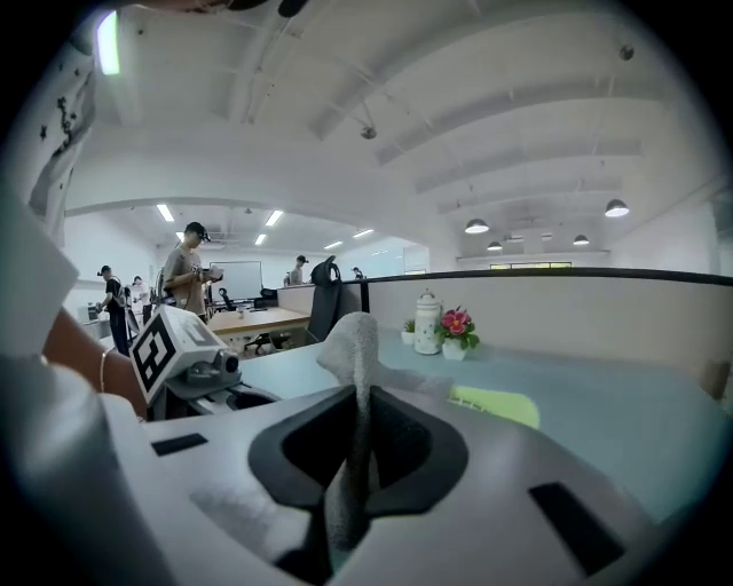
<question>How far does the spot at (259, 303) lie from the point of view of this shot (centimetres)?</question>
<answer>The depth of the spot at (259, 303) is 210.1 cm.</answer>
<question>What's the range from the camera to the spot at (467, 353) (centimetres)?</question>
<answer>In this image, the depth of the spot at (467, 353) is roughly 46.3 cm.</answer>
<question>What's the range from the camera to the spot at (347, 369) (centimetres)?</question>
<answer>The camera depth at the spot at (347, 369) is 11.3 cm.</answer>
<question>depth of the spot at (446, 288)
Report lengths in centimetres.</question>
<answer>In camera coordinates, the spot at (446, 288) has a depth of 60.3 cm.</answer>
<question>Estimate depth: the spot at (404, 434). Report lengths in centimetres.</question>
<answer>The camera sees the spot at (404, 434) at a depth of 6.9 cm.</answer>
